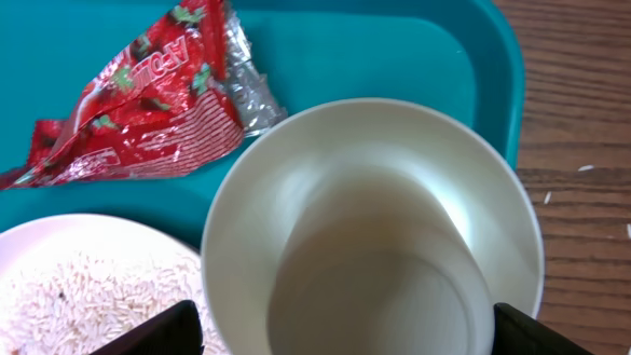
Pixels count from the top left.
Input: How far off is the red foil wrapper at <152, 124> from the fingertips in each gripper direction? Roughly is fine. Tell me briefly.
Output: Move the gripper 3 inches to the left, 1 inch up and 3 inches forward.
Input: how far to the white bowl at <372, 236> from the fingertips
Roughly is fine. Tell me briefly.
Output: 1 inch away.
